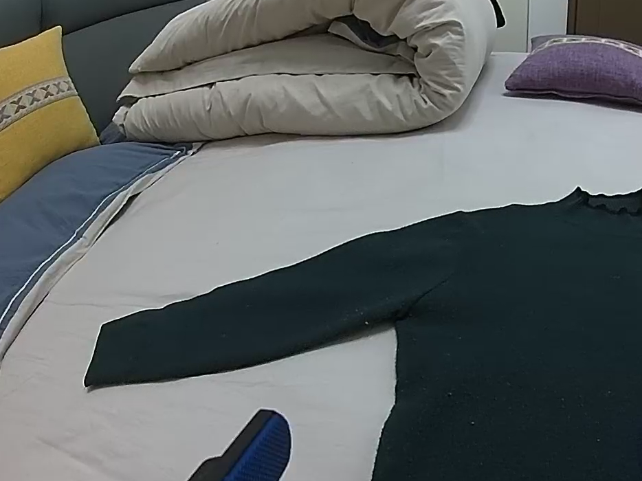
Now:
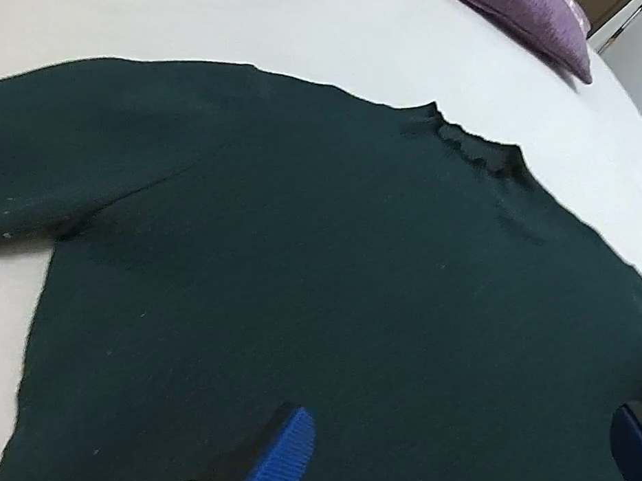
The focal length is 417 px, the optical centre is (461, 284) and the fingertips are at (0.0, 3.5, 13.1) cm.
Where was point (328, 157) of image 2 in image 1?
[527, 245]
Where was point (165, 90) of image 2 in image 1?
[416, 240]
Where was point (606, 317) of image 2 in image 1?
out of view
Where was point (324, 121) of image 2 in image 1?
[515, 227]
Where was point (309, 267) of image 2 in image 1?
[536, 303]
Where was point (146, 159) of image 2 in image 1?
[427, 276]
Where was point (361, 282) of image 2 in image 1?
[568, 301]
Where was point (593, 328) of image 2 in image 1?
out of view
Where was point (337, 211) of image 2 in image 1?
[543, 271]
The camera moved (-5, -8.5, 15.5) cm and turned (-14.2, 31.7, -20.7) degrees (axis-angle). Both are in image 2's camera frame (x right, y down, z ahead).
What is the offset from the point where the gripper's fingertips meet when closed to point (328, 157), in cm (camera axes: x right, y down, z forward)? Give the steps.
Match in image 1: (527, 245)
Lens distortion: too large to triangulate
Depth by eye ~ 25.2 cm
Right of the camera ~ -8.6 cm
Down from the camera ~ -8.3 cm
From the fingertips = (right, down, depth) - fingertips = (-8.6, -8.3, 25.2) - (0.0, 3.5, 13.1) = (-8.6, -11.8, 12.1) cm
Would the fingertips close on that exact spot? no
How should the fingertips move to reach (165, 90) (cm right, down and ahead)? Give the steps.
Match in image 1: (416, 240)
Lens distortion: too large to triangulate
Depth by eye ~ 19.2 cm
Right of the camera ~ -18.5 cm
Down from the camera ~ -12.2 cm
From the fingertips = (right, down, depth) - fingertips = (-18.5, -12.2, 19.2) - (0.0, 3.5, 13.1) = (-18.5, -15.7, 6.1) cm
Would the fingertips close on that exact spot? no
